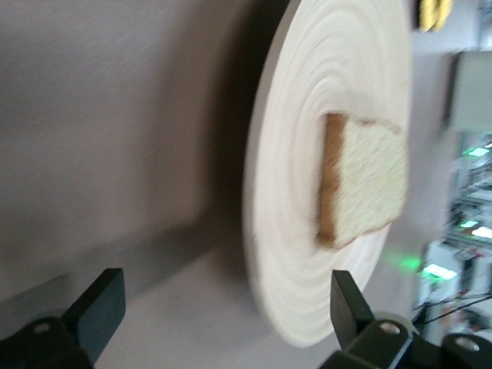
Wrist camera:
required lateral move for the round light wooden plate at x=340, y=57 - right
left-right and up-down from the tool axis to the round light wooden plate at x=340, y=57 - right by 0.09 meters, then up by 0.13 meters
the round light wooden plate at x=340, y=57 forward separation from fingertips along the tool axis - 0.14 meters
